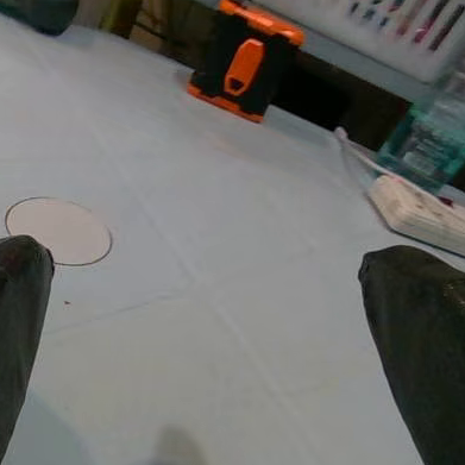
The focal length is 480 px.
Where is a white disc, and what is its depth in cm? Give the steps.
Pixel: (66, 226)
Opposite edges: (18, 202), (104, 257)
Size in pixels = sqrt((104 - 18)**2 + (257 - 202)**2) = 102 px
True size ~ 4.9 cm
Depth = focal length * true size / size in pixels = 480 * 4.9 / 102 = 23.1 cm
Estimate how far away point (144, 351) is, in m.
0.18
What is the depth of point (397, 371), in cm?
8.6
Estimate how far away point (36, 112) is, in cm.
30.8
